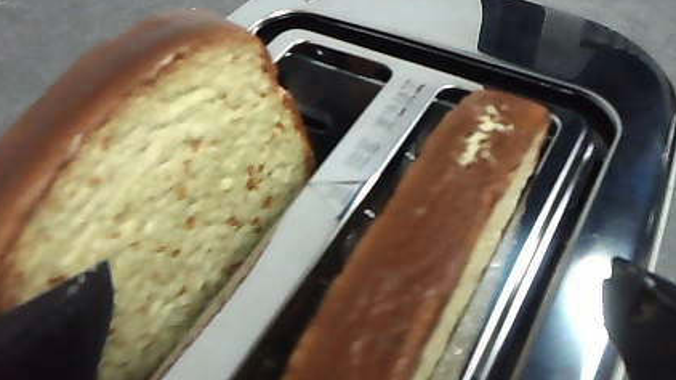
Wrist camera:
Query: How far apart are the fingertips and the bread at pixel (369, 351) in mm?
Result: 18 mm.
